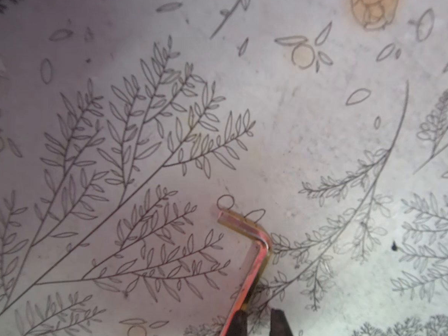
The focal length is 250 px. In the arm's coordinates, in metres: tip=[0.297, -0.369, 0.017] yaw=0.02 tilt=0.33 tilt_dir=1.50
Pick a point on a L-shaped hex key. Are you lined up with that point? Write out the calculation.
L-shaped hex key: pixel (261, 259)
Going straight down, the gripper lands at: (257, 310)
Error right in the image ~ 0.001 m
Error up in the image ~ 0.021 m
Image right, in the arm's axes = (cos(yaw), sin(yaw)) = (cos(0.02), sin(0.02)) = (1.000, 0.020)
Image up, in the arm's axes = (-sin(yaw), cos(yaw)) = (-0.020, 1.000)
Move = error right * image right + error up * image up = 0.001 * (1.000, 0.020) + 0.021 * (-0.020, 1.000) = (0.001, 0.021) m
Goal = tip + move = (0.297, -0.369) + (0.001, 0.021) = (0.298, -0.348) m
Distance to move = sqrt(0.001**2 + 0.021**2) = 0.021 m
Lined up (within 0.02 m)? 0.021 >= 0.02, so no
